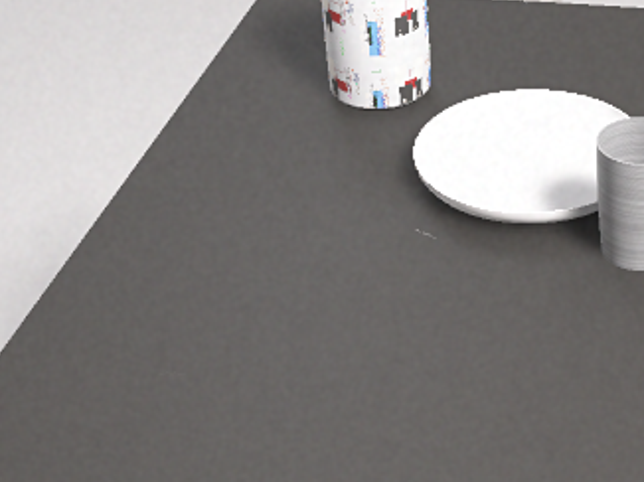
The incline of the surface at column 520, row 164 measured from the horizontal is 0 degrees.
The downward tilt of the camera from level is 35 degrees.
